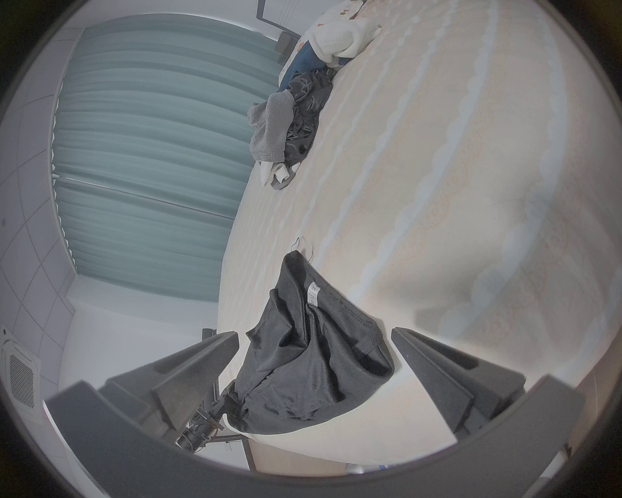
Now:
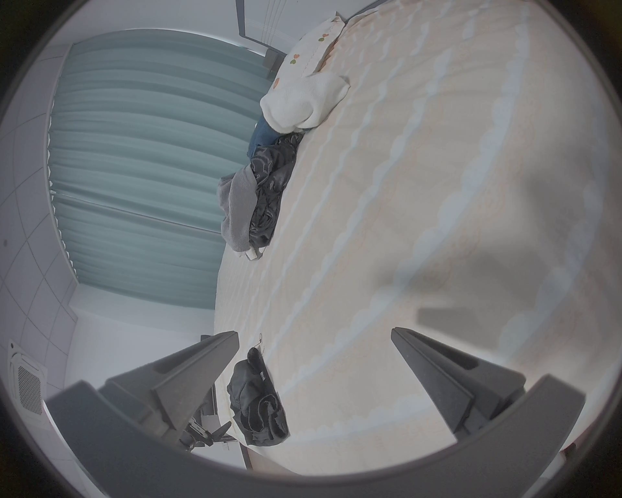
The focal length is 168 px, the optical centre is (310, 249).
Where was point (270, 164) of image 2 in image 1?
[309, 86]
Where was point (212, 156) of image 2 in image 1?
[223, 136]
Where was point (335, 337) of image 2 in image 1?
[446, 132]
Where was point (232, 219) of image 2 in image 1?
[269, 124]
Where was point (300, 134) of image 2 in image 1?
[335, 70]
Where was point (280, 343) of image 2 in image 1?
[343, 223]
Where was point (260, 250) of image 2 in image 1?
[294, 168]
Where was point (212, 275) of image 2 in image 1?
[217, 264]
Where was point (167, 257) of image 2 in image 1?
[171, 244]
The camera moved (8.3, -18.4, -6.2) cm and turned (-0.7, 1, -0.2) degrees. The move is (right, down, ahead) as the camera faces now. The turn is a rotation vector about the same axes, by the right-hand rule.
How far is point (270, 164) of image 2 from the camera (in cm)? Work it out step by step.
Same point in image 1: (309, 86)
Lens distortion: too large to triangulate
Estimated depth ≈ 34.2 cm
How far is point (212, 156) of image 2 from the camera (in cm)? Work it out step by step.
Same point in image 1: (223, 136)
Lens distortion: too large to triangulate
Estimated depth ≈ 121.9 cm
